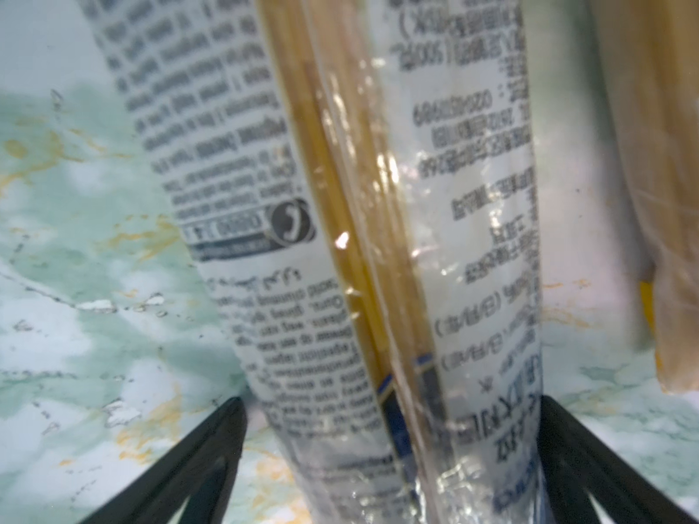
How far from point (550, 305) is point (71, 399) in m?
0.154

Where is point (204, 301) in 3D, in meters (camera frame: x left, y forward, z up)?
(0.042, 0.094, -0.010)

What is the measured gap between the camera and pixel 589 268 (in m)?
0.080

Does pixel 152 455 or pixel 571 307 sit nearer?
pixel 571 307

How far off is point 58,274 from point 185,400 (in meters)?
0.050

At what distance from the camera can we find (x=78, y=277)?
95 mm

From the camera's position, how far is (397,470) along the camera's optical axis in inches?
2.55

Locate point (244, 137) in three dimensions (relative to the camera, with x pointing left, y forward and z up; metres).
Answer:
(0.016, 0.046, 0.018)

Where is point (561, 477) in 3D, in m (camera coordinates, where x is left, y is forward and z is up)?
(-0.058, 0.077, -0.055)

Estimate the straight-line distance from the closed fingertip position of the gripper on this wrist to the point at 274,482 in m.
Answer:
0.050

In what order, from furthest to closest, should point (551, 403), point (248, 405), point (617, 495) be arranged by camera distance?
point (248, 405) > point (551, 403) > point (617, 495)

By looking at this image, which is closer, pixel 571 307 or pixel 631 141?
pixel 631 141

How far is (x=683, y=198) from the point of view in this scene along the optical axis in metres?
0.051

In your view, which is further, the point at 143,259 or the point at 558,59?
the point at 143,259

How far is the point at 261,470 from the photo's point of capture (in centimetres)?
11.3

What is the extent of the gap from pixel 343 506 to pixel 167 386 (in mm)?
67

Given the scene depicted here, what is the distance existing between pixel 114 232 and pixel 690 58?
135 millimetres

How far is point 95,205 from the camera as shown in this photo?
0.088 m

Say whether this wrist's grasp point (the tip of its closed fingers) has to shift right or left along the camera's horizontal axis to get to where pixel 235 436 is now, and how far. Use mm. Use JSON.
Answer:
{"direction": "left", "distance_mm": 46}

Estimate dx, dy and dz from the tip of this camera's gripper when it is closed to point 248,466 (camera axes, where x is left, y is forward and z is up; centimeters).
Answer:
(4.6, 1.6, -2.1)

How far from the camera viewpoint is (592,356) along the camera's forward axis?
8.9cm

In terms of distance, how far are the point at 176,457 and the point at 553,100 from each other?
12.3cm

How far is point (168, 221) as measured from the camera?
88mm

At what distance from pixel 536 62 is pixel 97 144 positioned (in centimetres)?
11.4

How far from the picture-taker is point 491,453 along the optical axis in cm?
6.4

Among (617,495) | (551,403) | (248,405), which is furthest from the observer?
(248,405)

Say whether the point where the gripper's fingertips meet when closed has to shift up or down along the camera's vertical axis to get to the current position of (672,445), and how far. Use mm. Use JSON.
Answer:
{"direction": "down", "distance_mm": 18}
